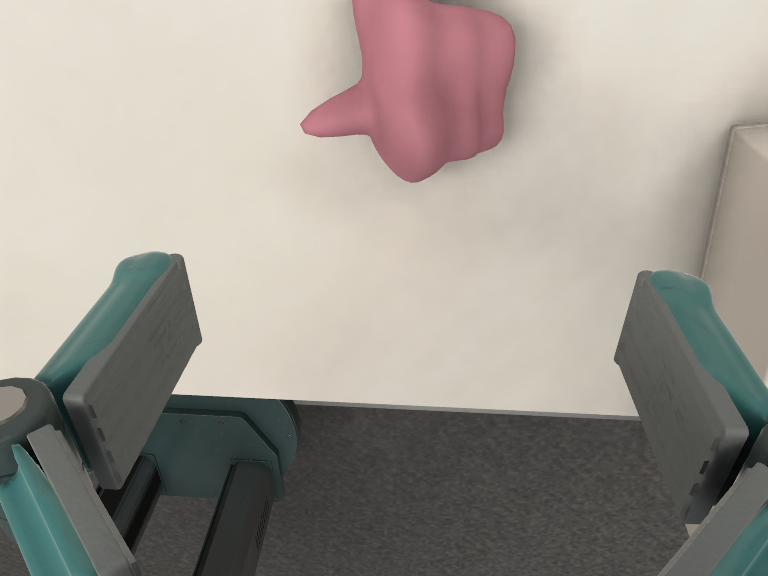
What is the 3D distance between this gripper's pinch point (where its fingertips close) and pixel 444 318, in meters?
0.258

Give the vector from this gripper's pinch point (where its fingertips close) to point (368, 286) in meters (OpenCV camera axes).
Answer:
(-0.015, -0.005, 0.245)

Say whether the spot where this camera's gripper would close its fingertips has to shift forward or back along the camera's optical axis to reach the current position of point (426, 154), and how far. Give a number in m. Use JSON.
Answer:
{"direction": "forward", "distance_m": 0.103}

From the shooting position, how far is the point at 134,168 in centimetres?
34.5

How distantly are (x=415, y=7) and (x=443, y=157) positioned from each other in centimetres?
5.8

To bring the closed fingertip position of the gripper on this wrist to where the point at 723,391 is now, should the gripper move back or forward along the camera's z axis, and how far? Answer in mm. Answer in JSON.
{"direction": "back", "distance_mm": 39}

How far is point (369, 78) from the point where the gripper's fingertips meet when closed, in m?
0.146

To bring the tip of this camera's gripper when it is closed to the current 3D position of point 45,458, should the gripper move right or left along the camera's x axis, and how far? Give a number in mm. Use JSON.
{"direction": "left", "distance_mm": 53}

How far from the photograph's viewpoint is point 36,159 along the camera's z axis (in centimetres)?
34.6

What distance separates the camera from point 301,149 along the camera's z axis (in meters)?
0.331

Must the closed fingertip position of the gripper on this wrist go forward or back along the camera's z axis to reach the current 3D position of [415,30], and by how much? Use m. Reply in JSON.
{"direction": "forward", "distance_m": 0.092}

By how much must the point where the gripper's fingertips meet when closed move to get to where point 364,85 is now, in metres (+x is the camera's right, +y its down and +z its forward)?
(-0.013, -0.089, 0.118)

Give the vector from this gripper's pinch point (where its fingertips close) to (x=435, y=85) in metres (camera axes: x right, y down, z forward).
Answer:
(0.016, -0.085, 0.106)

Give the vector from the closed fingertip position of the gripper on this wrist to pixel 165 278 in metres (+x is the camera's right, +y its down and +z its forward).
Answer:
(-0.050, -0.006, -0.012)

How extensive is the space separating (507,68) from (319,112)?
3.26 inches

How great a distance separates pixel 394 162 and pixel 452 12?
0.063 metres

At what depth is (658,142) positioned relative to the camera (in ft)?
1.033

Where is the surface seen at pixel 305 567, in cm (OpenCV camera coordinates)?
(-24.8, 88.2, 190.8)

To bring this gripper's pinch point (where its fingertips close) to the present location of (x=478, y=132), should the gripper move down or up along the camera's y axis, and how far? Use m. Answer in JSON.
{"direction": "up", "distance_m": 0.072}

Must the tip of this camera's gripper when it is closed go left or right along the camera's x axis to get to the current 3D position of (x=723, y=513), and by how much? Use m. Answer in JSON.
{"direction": "right", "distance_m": 0.039}
